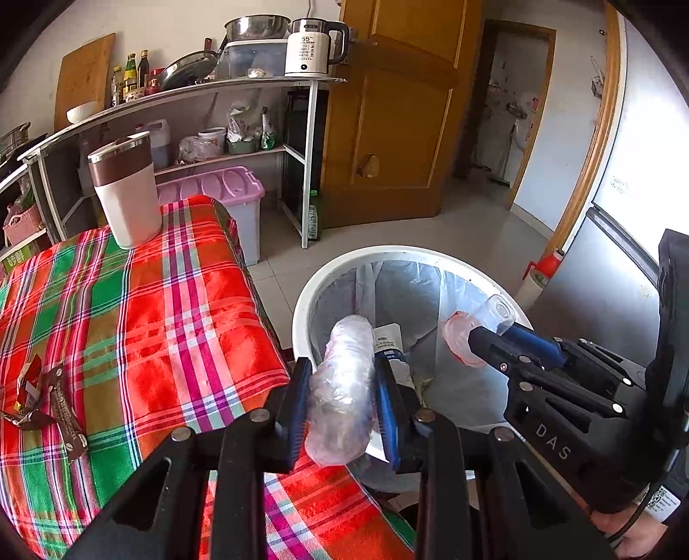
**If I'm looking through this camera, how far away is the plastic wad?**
9.7 centimetres

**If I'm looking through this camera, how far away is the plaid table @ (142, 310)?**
19.3 centimetres

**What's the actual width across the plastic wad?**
2.5 centimetres

